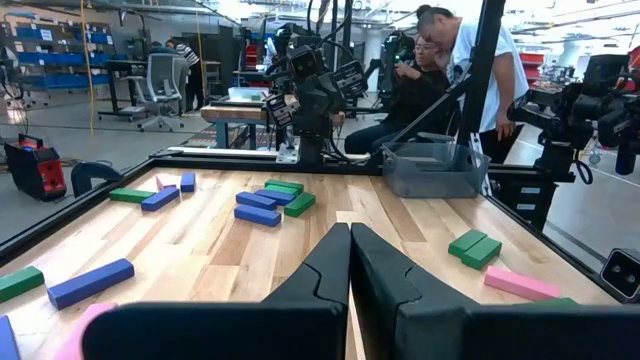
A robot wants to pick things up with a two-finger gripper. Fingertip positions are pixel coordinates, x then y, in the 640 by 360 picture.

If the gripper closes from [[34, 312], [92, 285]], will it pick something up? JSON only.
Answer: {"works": false, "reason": "finger_hits_object"}

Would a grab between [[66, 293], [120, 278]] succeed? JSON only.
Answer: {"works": false, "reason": "too_narrow"}

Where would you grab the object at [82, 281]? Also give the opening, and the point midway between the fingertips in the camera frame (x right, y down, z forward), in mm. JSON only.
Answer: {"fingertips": [[41, 302], [136, 267]], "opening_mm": 89, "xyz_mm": [-254, 111, 357]}

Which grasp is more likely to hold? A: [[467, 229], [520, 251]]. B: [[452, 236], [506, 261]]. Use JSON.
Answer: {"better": "B", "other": "misses"}

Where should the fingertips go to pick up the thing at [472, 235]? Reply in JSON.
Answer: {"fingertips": [[442, 240], [507, 263]]}

